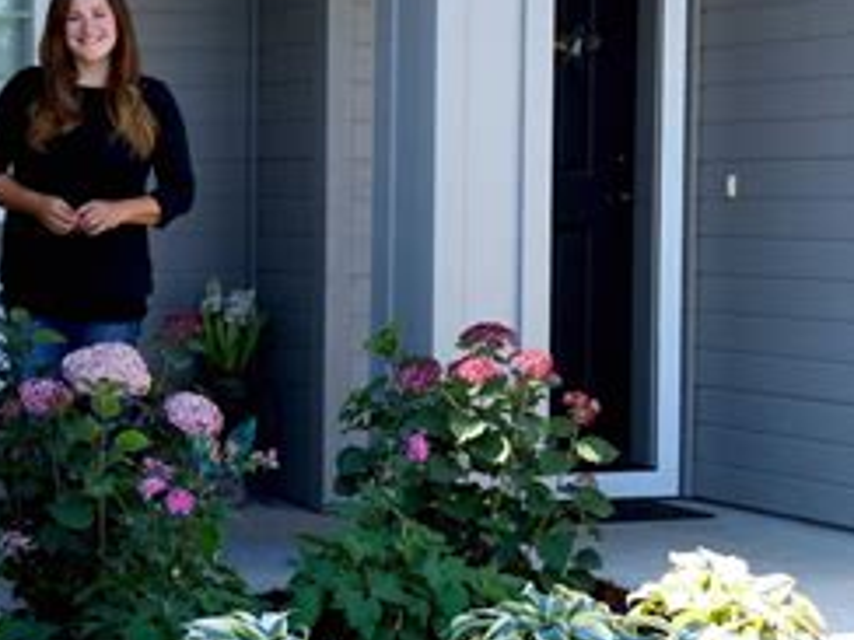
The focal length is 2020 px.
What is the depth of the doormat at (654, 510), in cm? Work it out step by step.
Endpoints: (606, 520), (714, 516)
True size ≈ 33.7 cm
Size in the image = √((714 − 606)² + (520 − 516)²) = 108 px
Distance = focal length × true size ÷ size in the image = 2020 × 33.7 ÷ 108 = 630.3 cm
